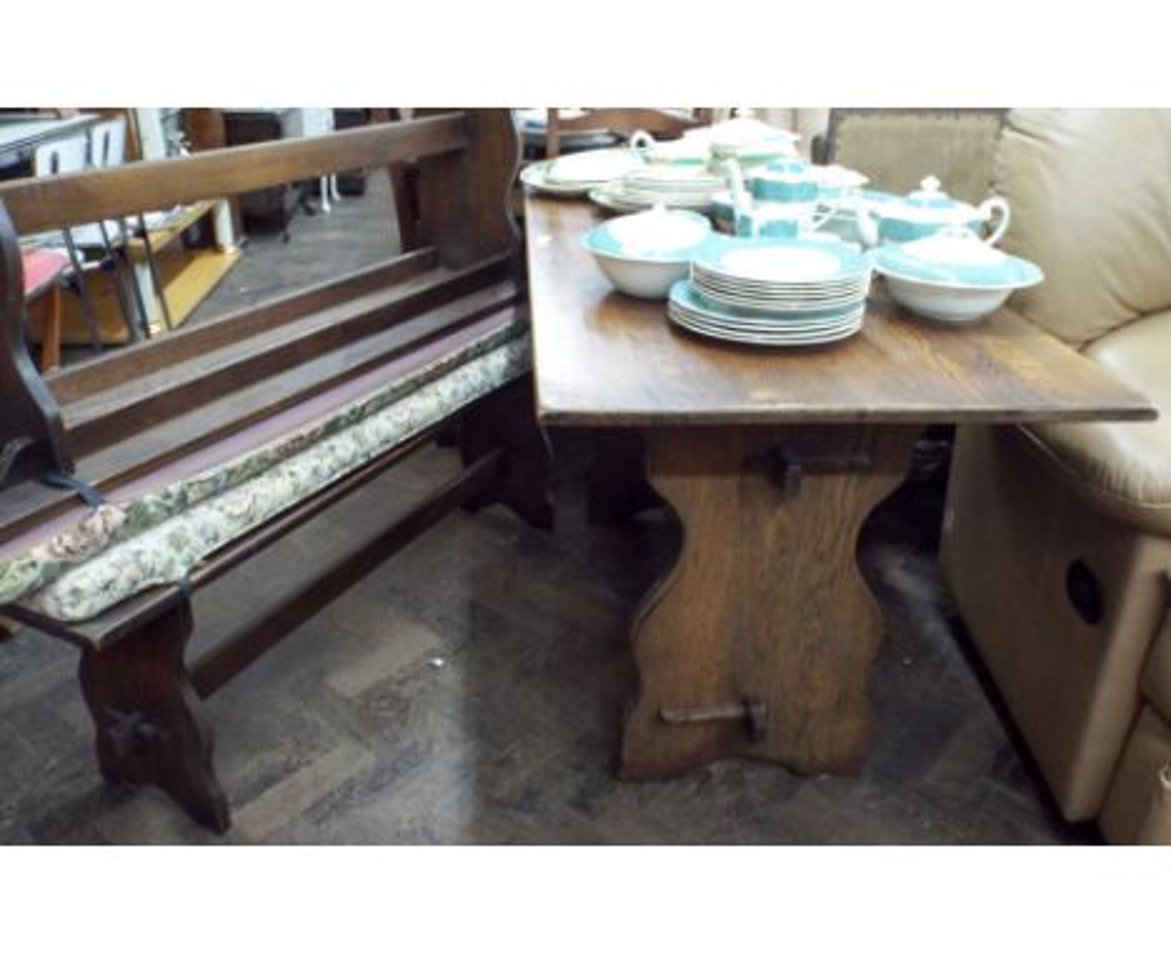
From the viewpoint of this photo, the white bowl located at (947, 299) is 1.88 metres away.
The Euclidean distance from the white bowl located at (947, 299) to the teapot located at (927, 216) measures 0.21 metres.
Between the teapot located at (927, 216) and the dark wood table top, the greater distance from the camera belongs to the teapot.
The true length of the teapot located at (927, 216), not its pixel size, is 0.23 metres.
